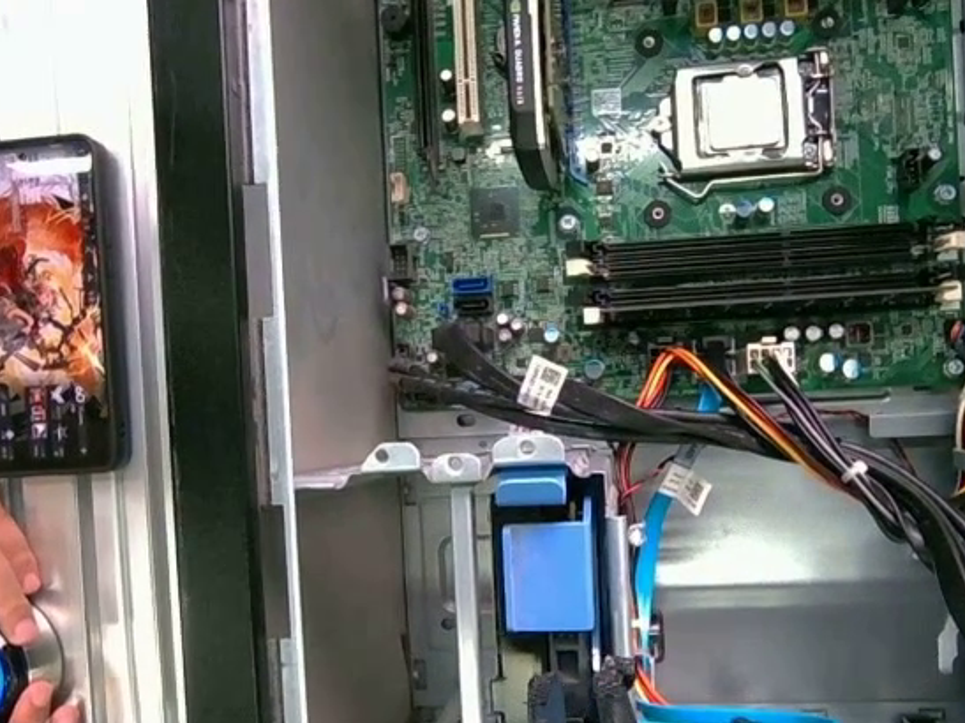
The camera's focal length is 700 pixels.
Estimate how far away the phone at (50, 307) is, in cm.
34.9
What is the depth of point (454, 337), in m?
0.264
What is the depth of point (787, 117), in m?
0.292
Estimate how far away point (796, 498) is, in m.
0.315
